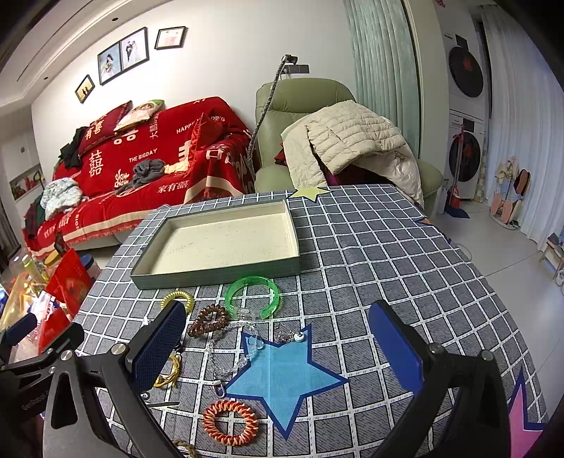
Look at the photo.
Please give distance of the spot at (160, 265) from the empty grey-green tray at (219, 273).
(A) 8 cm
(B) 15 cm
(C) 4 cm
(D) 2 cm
B
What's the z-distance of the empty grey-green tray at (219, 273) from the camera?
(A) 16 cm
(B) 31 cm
B
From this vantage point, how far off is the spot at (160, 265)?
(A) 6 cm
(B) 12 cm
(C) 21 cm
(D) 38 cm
D
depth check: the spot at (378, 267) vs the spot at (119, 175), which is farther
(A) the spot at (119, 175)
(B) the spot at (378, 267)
A
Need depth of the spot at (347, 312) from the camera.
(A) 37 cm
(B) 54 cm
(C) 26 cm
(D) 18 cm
C
